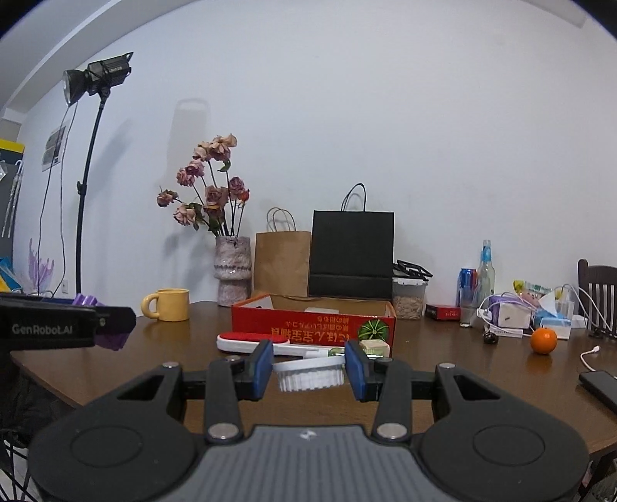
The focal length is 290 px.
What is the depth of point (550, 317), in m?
0.566
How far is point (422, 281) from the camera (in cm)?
82.1
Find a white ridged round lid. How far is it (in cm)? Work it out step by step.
Location: (311, 373)
Endpoints: (308, 358), (312, 390)
Size in pixels = √((312 − 308)² + (390 − 358)²) = 32 px
Physical size ≈ 1.5 cm
Depth = focal length × physical size ÷ size in pixels = 290 × 1.5 ÷ 32 = 13.6 cm
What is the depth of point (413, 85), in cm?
88.0
